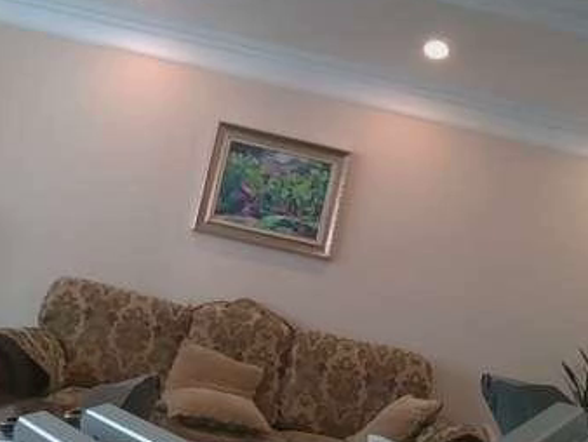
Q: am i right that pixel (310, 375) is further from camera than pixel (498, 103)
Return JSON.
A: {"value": false}
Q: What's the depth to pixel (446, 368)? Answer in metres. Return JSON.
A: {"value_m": 3.82}
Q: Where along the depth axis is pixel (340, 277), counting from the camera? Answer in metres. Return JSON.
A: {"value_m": 3.84}
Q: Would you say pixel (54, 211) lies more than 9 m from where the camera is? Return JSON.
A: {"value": false}
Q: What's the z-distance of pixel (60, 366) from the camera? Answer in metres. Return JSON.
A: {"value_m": 3.10}
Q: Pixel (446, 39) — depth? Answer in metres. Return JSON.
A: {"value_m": 3.46}
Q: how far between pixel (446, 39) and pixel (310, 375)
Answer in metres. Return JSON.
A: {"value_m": 1.83}
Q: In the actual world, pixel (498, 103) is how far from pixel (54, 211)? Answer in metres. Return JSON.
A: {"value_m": 2.62}
